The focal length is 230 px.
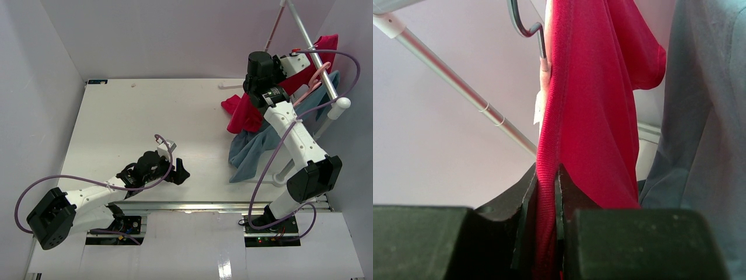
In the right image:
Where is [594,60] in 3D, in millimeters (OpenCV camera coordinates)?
(26, -61, 168)

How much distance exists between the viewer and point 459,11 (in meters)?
0.389

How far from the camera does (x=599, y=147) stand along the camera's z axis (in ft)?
0.543

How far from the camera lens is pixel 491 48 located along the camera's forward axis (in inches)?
17.83

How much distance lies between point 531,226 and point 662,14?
36.9cm

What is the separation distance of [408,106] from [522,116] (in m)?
0.238

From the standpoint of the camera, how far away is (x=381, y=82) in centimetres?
35.2

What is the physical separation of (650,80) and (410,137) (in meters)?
0.402

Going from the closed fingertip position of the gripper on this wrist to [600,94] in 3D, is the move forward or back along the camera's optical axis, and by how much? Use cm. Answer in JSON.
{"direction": "forward", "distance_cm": 3.0}

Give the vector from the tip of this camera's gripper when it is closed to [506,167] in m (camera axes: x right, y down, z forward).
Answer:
(-0.125, 0.044, 0.419)

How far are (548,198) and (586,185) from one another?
57mm

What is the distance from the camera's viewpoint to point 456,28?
0.397 metres

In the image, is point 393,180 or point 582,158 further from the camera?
point 393,180

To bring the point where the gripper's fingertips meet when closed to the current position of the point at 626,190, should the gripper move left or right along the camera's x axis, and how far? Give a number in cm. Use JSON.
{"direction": "right", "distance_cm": 6.6}

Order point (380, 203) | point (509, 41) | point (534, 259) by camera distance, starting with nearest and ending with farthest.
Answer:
point (534, 259) < point (380, 203) < point (509, 41)

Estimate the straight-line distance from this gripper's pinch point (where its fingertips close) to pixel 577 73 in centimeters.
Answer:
6.6

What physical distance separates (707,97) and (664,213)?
281 millimetres

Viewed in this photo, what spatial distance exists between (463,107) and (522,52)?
17.7 centimetres

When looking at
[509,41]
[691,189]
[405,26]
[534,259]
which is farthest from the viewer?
[509,41]

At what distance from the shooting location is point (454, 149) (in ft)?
1.523

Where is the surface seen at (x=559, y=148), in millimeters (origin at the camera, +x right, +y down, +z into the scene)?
(0, 3, 121)

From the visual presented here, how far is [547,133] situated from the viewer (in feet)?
0.378

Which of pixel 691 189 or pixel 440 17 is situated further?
pixel 440 17

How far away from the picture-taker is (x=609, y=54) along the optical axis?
0.609 ft

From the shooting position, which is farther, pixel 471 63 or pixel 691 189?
pixel 471 63

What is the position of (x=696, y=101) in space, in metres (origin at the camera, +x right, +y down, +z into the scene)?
(0.168, -0.052, 0.278)

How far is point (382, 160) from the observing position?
15.11 inches
